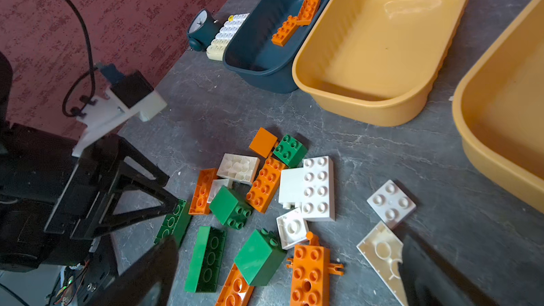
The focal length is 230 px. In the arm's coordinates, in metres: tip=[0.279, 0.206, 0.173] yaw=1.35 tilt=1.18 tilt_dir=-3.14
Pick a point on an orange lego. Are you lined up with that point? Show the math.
Orange lego: pixel (231, 304)
Going straight down, the gripper lands at: (369, 285)
Offset right in the picture ≈ -0.148 m
Offset up in the picture ≈ -0.013 m
Picture right, in the arm's axes = (cos(yaw), sin(yaw)) = (cos(1.35), sin(1.35)) = (0.219, 0.976)
Picture up, in the arm's axes = (-sin(yaw), cos(yaw)) = (-0.976, 0.219)
Move = offset right * picture right + offset up * picture up = -0.148 * (0.219, 0.976) + (-0.013) * (-0.976, 0.219) = (-0.020, -0.147) m
Goal = tip + move = (0.279, 0.206) + (-0.020, -0.147) = (0.259, 0.059) m
Distance to move = sqrt((-0.020)^2 + (-0.147)^2) = 0.148 m
Lined up (within 0.02 m)? 0.148 >= 0.02, so no
